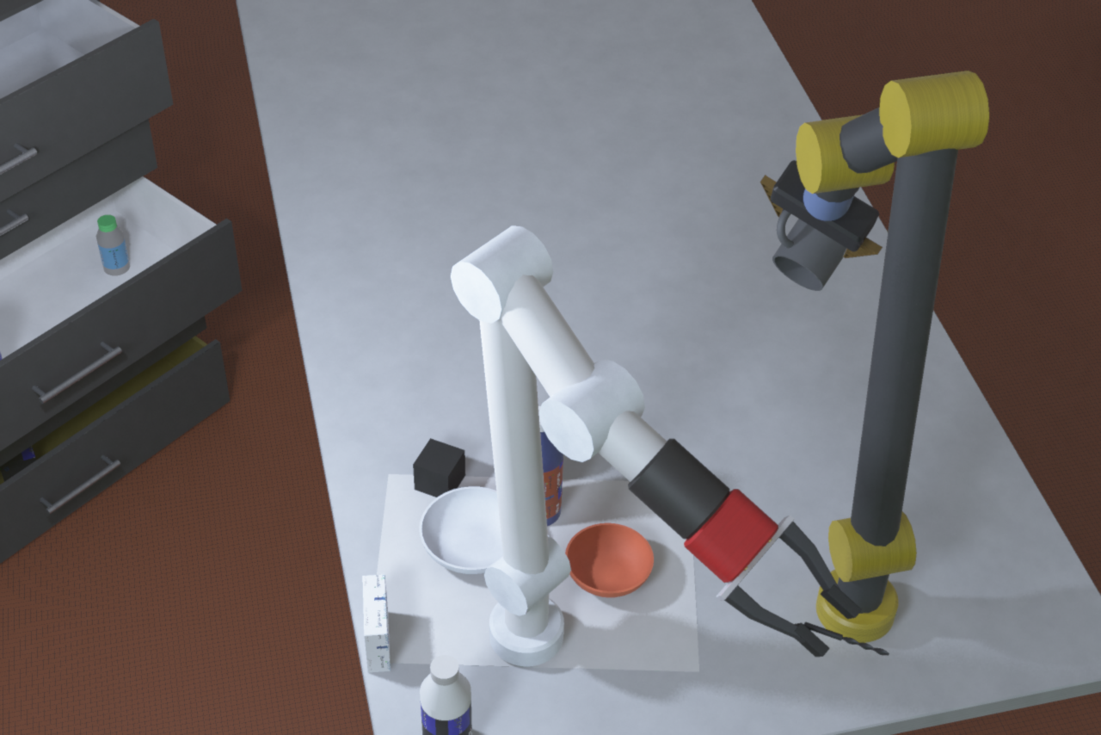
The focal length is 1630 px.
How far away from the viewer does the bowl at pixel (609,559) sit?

2.0 metres

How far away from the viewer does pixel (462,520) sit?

2.0 metres

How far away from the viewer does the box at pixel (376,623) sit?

1.8 metres

